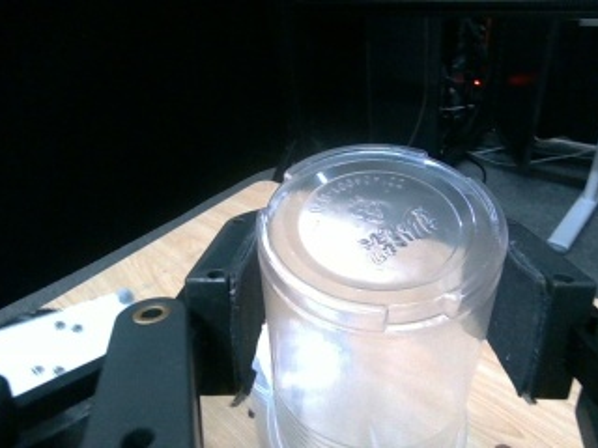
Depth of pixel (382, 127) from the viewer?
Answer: 1.58 meters
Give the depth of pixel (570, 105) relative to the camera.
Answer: 1.78 meters
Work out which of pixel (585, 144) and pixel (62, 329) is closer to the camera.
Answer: Pixel (62, 329)
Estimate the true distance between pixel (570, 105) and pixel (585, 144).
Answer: 0.20 meters
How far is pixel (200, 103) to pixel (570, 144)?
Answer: 1.70 meters
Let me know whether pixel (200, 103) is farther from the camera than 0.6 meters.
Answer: Yes
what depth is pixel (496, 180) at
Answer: 1.74 meters
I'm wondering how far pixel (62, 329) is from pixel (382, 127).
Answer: 1.53 meters
